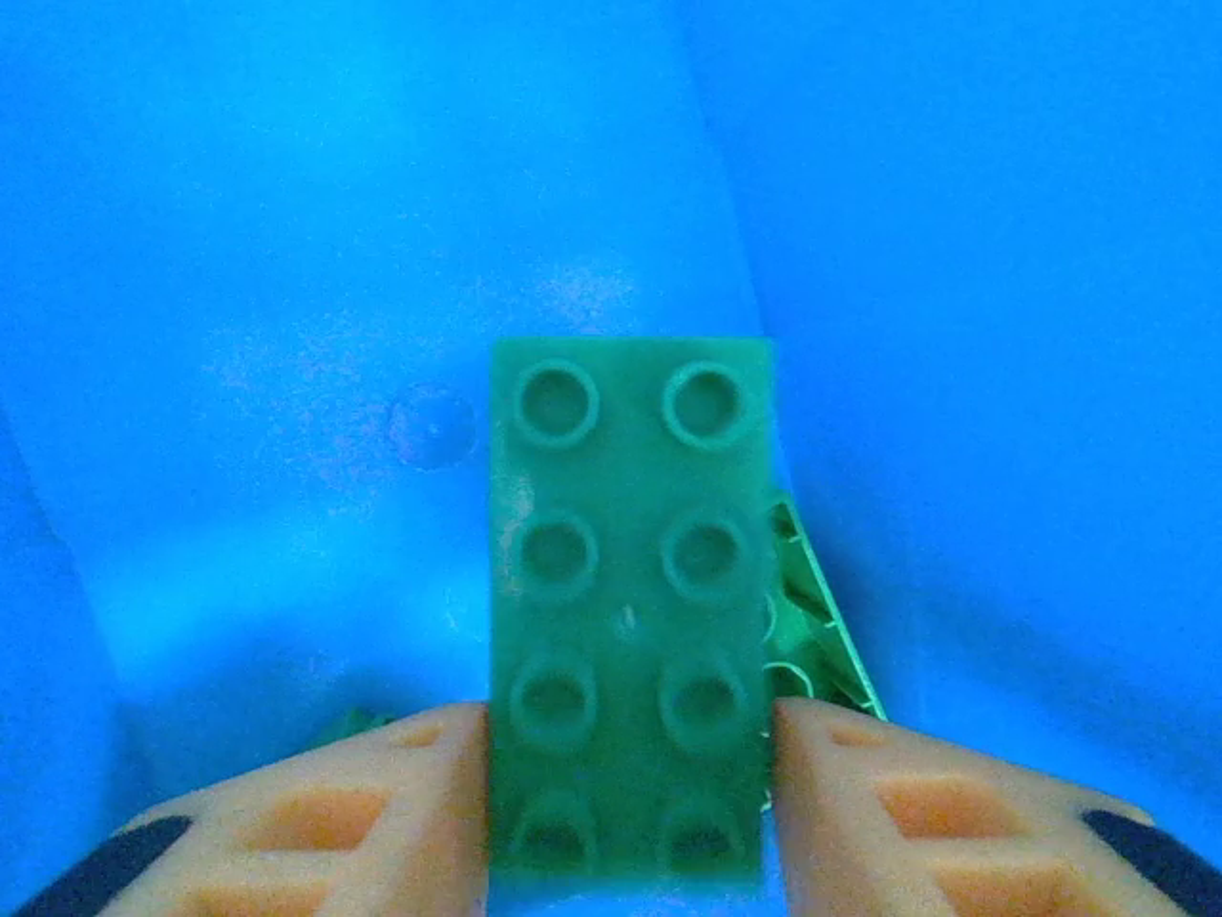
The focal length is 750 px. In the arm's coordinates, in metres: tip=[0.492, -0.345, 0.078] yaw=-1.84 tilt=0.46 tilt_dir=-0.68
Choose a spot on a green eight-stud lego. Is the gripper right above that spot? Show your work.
Green eight-stud lego: at (631, 574)
Going straight down, the gripper lands at: (630, 741)
Error right in the image ~ -0.002 m
Error up in the image ~ 0.022 m
Image right, in the arm's axes = (cos(yaw), sin(yaw)) = (cos(-1.84), sin(-1.84)) = (-0.266, -0.964)
Image up, in the arm's axes = (-sin(yaw), cos(yaw)) = (0.964, -0.266)
Move = error right * image right + error up * image up = -0.002 * (-0.266, -0.964) + 0.022 * (0.964, -0.266) = (0.022, -0.004) m
Target = tip + move = (0.492, -0.345) + (0.022, -0.004) = (0.514, -0.349) m
Length of the move = sqrt(0.022**2 + (-0.004)**2) = 0.022 m
Lined up (within 0.02 m)? 0.022 >= 0.02, so no
